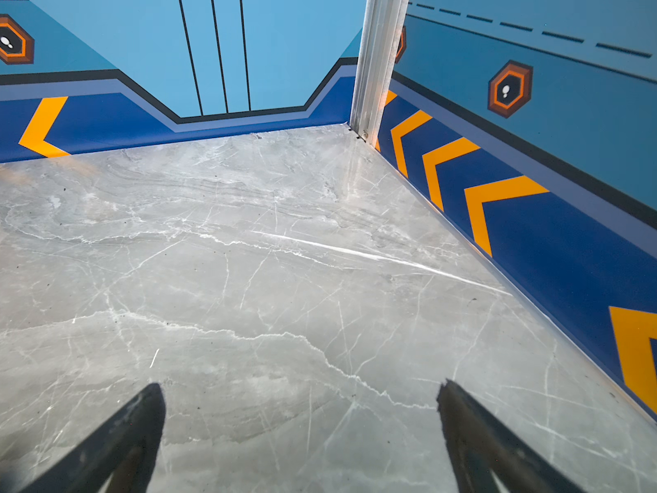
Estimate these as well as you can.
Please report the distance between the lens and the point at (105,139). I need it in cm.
35.8 centimeters
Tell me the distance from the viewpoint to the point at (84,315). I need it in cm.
18.5 centimeters
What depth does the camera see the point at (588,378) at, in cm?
20.7 centimeters
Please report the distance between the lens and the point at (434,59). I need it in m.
0.355 meters
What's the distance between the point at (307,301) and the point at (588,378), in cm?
19.6 centimeters
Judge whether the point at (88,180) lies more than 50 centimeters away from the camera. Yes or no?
No
